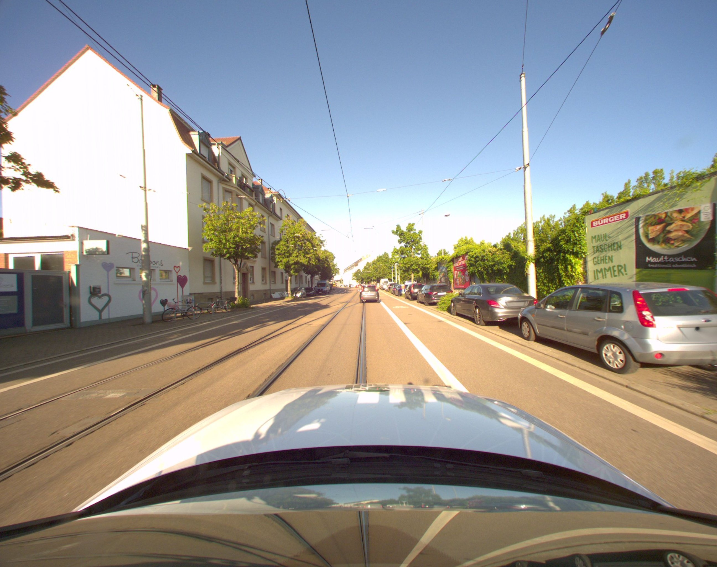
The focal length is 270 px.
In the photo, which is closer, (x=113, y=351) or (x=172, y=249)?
(x=113, y=351)

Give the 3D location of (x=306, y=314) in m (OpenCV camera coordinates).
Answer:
(-3.07, 1.75, 14.50)

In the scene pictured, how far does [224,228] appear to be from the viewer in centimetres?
1857

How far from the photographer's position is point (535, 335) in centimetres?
674

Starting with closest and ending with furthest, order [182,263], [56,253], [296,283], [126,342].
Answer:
[126,342] < [56,253] < [182,263] < [296,283]

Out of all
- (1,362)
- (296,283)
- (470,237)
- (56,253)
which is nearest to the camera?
(1,362)

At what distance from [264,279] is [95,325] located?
20908mm

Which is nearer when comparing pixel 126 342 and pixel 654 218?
pixel 654 218

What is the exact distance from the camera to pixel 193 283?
747 inches

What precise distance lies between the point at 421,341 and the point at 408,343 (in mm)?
476

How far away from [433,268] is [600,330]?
2502 centimetres

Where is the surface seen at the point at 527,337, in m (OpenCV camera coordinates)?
(4.21, 1.41, 6.90)

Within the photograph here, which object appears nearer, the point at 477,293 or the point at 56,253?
the point at 477,293

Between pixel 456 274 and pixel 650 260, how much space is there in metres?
15.5

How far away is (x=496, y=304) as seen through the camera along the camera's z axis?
27.9 feet

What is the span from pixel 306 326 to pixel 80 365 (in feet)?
19.7

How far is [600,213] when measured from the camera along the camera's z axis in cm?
875

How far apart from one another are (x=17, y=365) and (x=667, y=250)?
53.7ft

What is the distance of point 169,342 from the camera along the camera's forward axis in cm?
805

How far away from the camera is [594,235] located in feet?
29.6

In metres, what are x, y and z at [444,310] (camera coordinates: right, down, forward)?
(4.30, 1.49, 14.35)

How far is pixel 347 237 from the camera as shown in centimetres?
2249

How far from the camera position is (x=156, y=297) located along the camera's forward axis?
1554 centimetres
